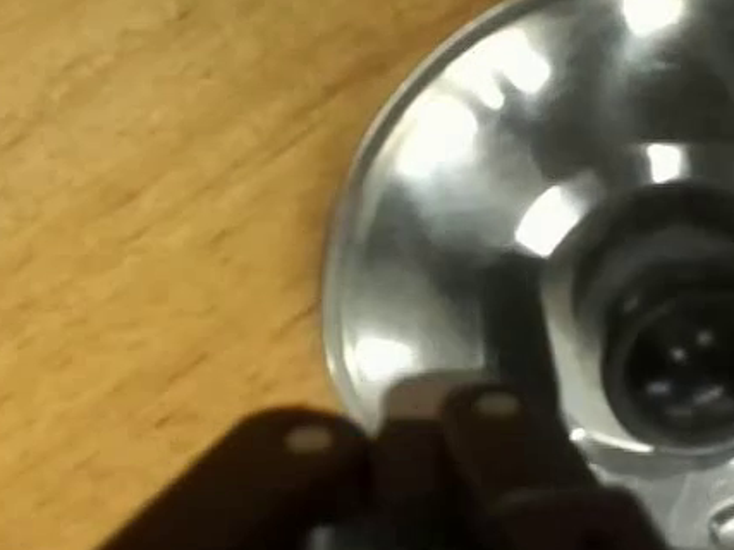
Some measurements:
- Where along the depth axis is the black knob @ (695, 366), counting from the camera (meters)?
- 0.166 meters
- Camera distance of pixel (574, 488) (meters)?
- 0.111 meters
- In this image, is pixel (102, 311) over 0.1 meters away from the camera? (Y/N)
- Y
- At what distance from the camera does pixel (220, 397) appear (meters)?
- 0.193 meters
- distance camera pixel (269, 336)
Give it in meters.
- 0.189 meters
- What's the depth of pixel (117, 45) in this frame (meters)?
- 0.175 meters
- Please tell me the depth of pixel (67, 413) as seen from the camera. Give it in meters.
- 0.195 meters
